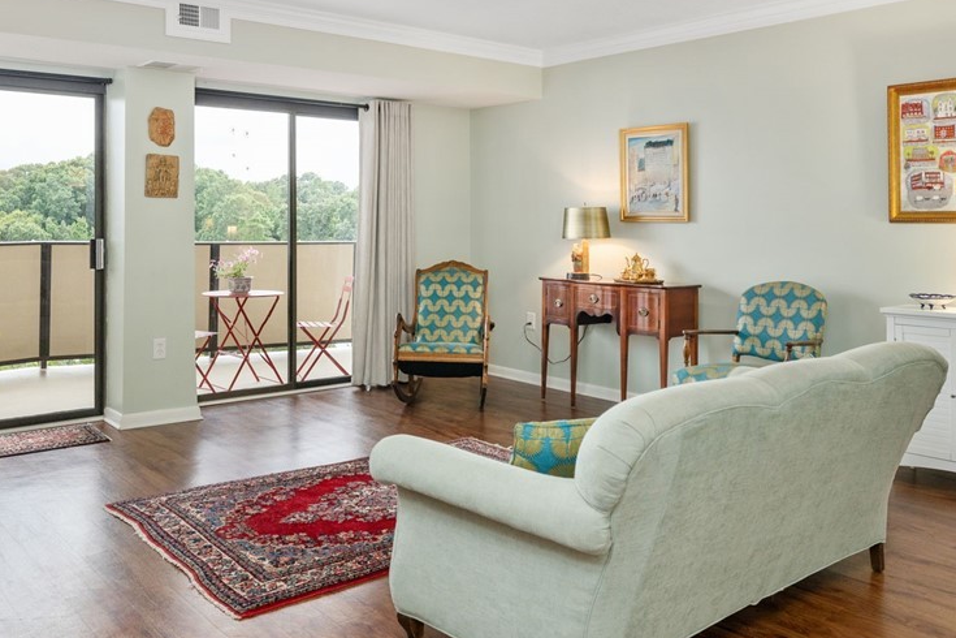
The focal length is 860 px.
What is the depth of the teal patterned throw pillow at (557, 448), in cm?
222.5
